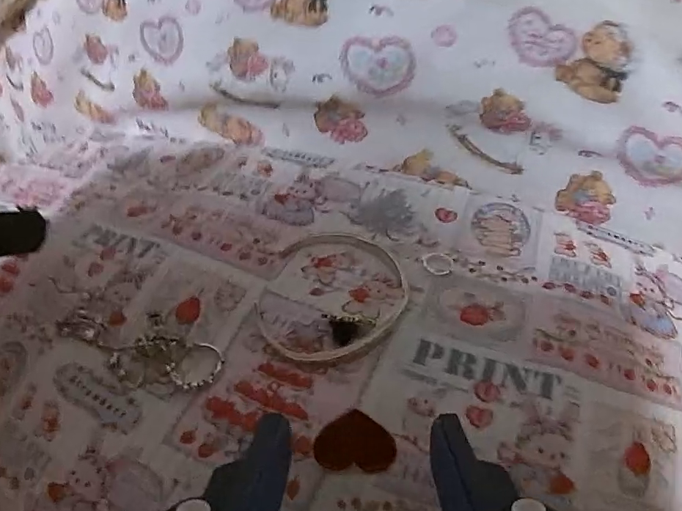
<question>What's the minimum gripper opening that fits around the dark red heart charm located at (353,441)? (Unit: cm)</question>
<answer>Approx. 2.5 cm</answer>
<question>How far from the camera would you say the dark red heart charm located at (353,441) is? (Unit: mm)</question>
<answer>Approx. 138 mm</answer>
